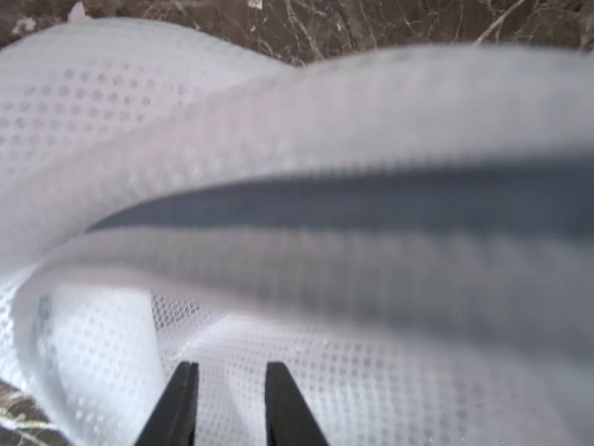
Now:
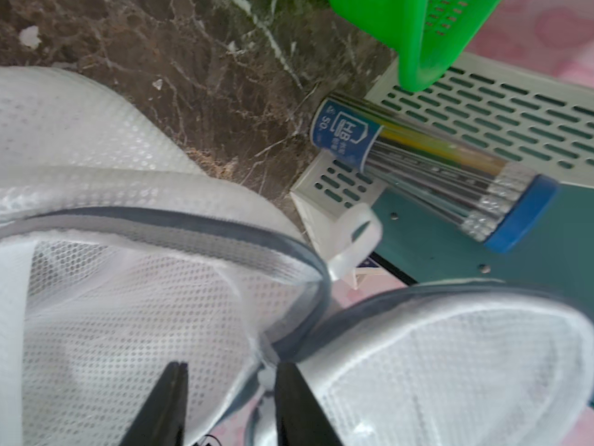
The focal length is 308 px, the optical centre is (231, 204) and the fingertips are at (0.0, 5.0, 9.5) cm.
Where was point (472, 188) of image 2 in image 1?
out of view
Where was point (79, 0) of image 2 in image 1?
out of view
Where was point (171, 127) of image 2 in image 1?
[299, 58]
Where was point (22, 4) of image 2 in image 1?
out of view
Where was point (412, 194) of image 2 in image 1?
out of view
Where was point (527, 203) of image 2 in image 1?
out of view
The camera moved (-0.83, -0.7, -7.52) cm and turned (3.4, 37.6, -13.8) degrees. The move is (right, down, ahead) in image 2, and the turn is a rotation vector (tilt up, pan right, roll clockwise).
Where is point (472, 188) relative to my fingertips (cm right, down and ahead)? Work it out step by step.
In image 1: out of view, so can't triangulate
Estimated depth ≈ 25.3 cm
Right of the camera ≈ 19.9 cm
Down from the camera ≈ -1.2 cm
From the fingertips = (right, down, depth) - fingertips = (19.9, -1.2, 25.3) - (0.0, 5.0, 9.5) = (19.9, -6.2, 15.8) cm
Would the fingertips close on that exact spot? no
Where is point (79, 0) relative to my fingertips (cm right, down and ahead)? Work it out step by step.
In image 1: out of view, so can't triangulate
Estimated depth ≈ 14.6 cm
Right of the camera ≈ -7.2 cm
Down from the camera ≈ -9.1 cm
From the fingertips = (right, down, depth) - fingertips = (-7.2, -9.1, 14.6) - (0.0, 5.0, 9.5) = (-7.2, -14.1, 5.1) cm
Would the fingertips close on that exact spot? no
